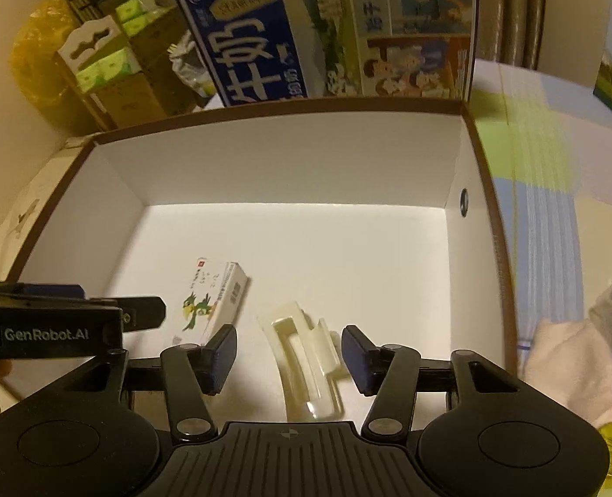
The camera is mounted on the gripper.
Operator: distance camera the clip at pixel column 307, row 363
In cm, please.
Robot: 21.3 centimeters
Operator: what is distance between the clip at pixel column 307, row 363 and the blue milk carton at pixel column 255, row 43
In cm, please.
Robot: 28.4 centimeters
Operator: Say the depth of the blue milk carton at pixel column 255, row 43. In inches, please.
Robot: 10.6 inches
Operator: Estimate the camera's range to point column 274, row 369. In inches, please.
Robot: 9.3 inches
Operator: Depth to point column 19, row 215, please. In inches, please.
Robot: 39.9 inches
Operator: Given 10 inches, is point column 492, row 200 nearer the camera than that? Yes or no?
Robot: yes
